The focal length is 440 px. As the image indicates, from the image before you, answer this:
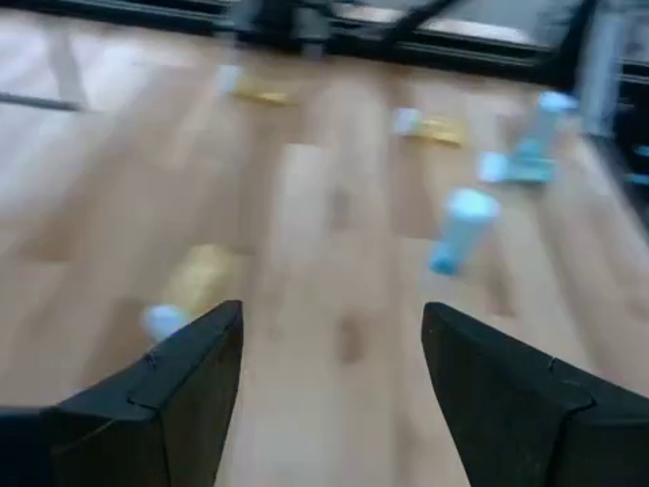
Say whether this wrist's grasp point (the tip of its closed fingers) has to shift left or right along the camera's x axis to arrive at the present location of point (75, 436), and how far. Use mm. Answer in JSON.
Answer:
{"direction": "left", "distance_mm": 26}

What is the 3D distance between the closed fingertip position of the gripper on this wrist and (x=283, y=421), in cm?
14.8

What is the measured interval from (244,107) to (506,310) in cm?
30.5

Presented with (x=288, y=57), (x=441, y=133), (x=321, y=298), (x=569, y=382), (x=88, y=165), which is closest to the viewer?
(x=569, y=382)

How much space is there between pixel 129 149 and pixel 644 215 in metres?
0.46

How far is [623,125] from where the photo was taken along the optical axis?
579 mm

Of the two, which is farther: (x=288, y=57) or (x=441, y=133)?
(x=288, y=57)

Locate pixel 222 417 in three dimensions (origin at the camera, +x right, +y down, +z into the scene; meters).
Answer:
(-0.020, 0.034, 0.085)

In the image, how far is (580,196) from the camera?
1.347 feet

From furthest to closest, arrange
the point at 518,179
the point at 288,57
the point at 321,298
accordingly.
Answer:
the point at 288,57 → the point at 518,179 → the point at 321,298

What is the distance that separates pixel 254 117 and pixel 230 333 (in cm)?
37.4

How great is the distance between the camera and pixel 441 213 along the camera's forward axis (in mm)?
368

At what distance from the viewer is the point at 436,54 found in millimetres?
546

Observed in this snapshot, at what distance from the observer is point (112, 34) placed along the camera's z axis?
20.16 inches

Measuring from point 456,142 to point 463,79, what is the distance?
15.1cm

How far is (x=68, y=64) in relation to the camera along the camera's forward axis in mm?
453

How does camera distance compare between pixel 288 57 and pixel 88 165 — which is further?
pixel 288 57

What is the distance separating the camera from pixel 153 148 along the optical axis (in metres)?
0.38

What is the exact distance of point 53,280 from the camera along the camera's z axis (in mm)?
271

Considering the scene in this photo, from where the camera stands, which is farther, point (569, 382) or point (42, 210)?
point (42, 210)

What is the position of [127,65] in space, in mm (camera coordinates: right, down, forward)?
(-216, -195, 467)

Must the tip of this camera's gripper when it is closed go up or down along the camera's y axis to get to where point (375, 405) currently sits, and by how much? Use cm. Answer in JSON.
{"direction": "down", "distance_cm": 7.1}

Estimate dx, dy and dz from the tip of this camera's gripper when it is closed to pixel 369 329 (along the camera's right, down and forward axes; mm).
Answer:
(24, 35, 172)

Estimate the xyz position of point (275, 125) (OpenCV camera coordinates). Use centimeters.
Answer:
(-4.9, -11.5, 42.4)

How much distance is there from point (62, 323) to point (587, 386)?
271mm

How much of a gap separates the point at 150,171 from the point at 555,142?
0.40 m

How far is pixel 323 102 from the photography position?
0.47 m
